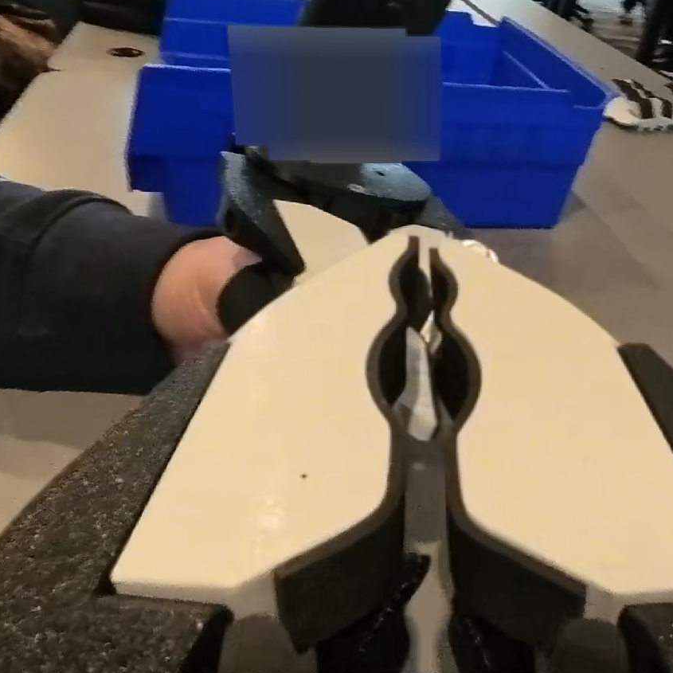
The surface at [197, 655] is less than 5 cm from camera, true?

no

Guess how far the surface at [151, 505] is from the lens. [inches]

3.0 in

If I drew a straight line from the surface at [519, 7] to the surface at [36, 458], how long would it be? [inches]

47.3 in

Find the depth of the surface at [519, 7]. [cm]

114.3 cm

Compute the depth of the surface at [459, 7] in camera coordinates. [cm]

107.7 cm

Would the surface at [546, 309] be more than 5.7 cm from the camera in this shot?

yes

